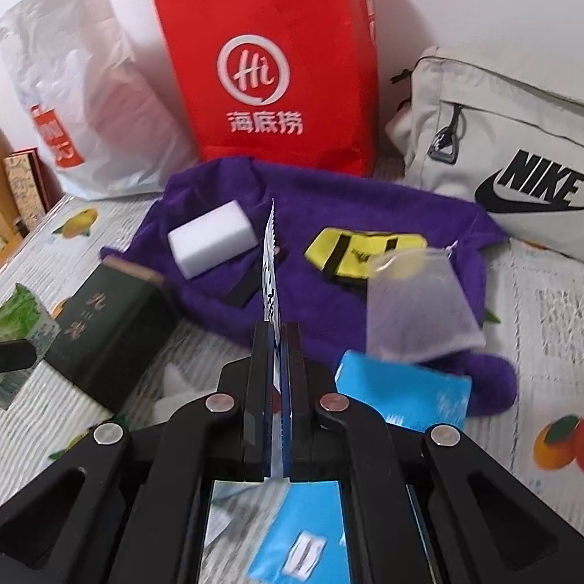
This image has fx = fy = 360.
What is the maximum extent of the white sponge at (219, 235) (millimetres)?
Around 82 mm long.
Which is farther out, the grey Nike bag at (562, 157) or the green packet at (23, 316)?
The grey Nike bag.
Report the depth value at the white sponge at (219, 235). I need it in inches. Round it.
The depth is 14 in.
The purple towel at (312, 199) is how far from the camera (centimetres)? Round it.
Close to 42 cm.
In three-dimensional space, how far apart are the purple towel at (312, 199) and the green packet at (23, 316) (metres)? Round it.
Approximately 0.33 m.
